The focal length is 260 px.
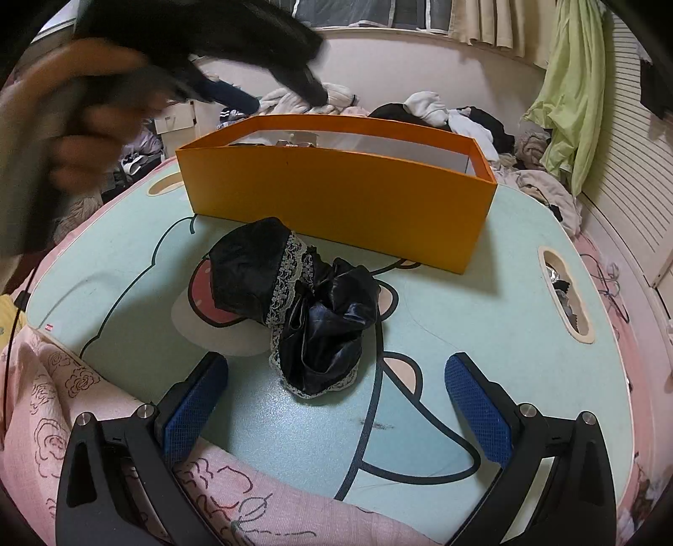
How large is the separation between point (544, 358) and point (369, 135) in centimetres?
24.1

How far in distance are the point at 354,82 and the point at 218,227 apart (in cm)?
130.4

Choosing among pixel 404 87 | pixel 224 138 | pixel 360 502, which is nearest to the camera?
pixel 360 502

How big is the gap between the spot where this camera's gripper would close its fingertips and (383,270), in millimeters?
59

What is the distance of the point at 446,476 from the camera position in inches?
2.92

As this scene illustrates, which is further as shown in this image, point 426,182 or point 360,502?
point 426,182

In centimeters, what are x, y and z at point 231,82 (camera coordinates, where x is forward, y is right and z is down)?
(116.5, -65.1, -124.8)

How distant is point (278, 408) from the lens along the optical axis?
0.099 metres

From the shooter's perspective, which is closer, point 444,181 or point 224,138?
point 444,181

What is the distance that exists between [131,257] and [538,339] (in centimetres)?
30.7

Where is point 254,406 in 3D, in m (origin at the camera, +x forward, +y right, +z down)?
(0.099, -0.035, 0.054)

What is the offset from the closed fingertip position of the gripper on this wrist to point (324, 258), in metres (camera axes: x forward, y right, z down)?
(0.036, -0.008, -0.051)

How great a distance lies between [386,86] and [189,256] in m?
1.325

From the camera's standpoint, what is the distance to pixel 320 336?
0.096 metres

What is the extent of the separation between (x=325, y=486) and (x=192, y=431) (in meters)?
0.053

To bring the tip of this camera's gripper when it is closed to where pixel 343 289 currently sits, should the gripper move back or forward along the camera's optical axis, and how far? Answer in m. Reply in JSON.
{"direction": "back", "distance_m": 0.023}

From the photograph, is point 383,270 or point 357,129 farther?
point 357,129

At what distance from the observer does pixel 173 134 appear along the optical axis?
1117 mm

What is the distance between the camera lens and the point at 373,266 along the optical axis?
0.526 ft

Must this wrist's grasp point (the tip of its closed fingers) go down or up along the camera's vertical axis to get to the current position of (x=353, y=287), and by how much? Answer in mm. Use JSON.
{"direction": "up", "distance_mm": 34}

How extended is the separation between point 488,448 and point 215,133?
0.292m

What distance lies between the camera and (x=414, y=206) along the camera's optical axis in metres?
0.135

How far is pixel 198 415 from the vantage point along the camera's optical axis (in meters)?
0.077

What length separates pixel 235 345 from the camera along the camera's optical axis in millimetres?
121

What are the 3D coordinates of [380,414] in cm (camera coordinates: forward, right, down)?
(9.7, 1.9, 5.6)

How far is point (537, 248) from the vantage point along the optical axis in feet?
0.595

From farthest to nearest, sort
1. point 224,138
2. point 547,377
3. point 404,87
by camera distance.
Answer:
1. point 404,87
2. point 224,138
3. point 547,377
